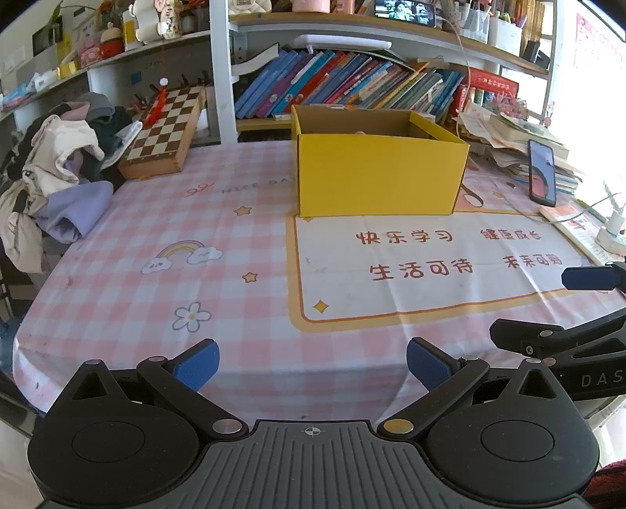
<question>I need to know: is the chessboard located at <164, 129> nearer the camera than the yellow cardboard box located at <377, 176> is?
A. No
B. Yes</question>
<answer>A</answer>
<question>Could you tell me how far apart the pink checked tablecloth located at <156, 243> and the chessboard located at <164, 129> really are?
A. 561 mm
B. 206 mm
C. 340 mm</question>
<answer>C</answer>
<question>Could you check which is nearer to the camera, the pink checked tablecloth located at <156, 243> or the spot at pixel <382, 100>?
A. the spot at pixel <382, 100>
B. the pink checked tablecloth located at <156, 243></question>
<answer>B</answer>
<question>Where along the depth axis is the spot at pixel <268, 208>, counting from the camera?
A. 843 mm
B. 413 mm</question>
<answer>B</answer>
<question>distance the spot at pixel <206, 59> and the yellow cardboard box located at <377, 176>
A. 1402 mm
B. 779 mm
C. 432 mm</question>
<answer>B</answer>
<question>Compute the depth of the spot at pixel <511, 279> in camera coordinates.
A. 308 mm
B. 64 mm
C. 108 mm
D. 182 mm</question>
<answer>A</answer>
